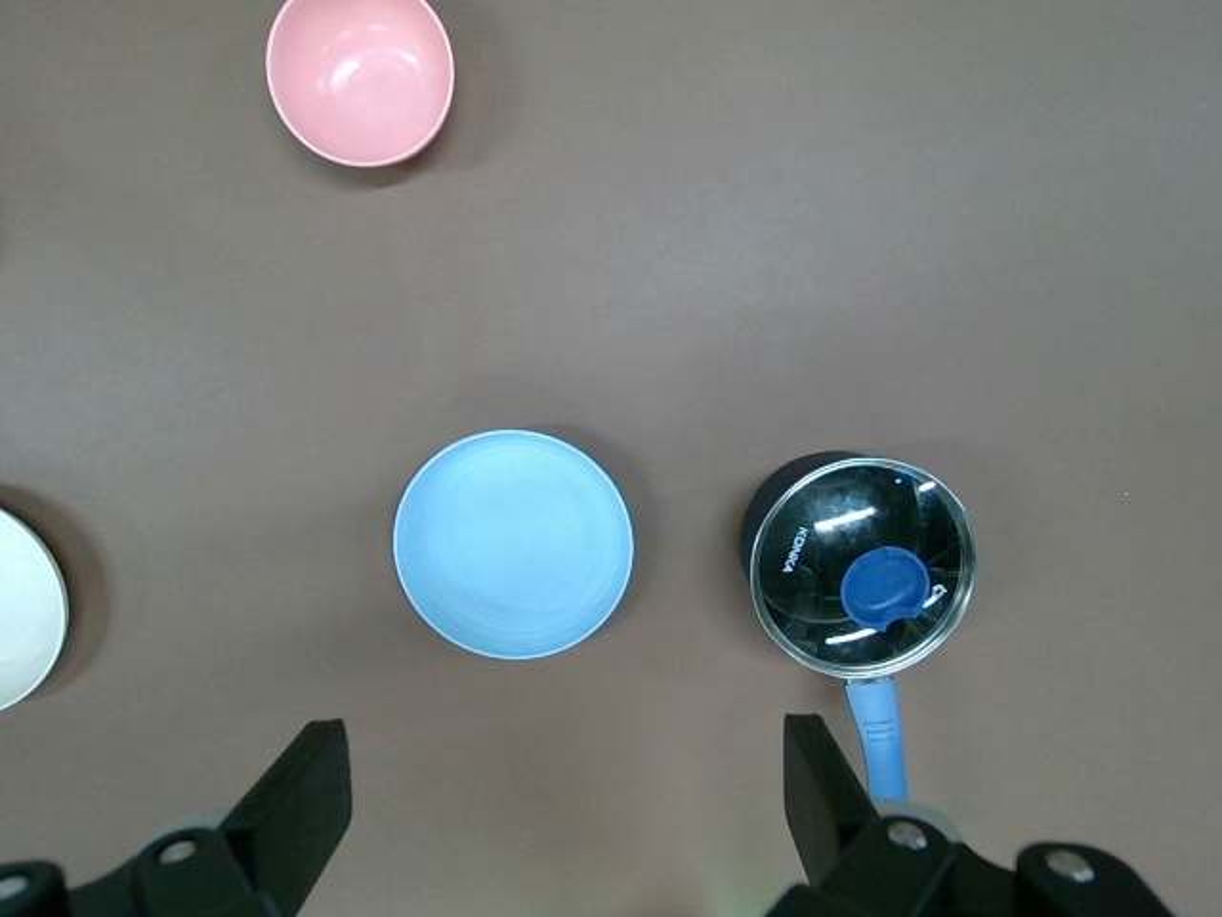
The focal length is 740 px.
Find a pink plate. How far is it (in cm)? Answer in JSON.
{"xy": [358, 67], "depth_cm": 57.0}
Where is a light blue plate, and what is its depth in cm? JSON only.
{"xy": [510, 524], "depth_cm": 63.4}
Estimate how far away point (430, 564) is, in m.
0.631
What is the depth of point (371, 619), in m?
0.650
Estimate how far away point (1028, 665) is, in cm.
65.7
